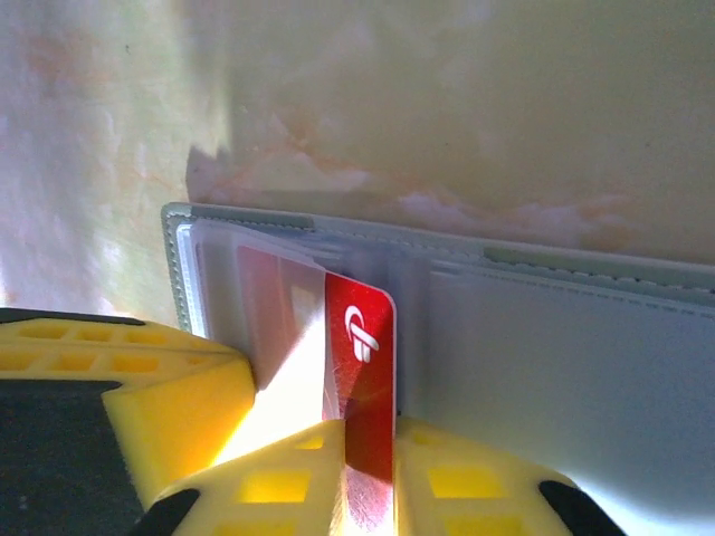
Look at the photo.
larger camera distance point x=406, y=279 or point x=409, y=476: point x=406, y=279
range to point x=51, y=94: 168mm
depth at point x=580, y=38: 64mm
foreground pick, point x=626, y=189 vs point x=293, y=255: point x=626, y=189
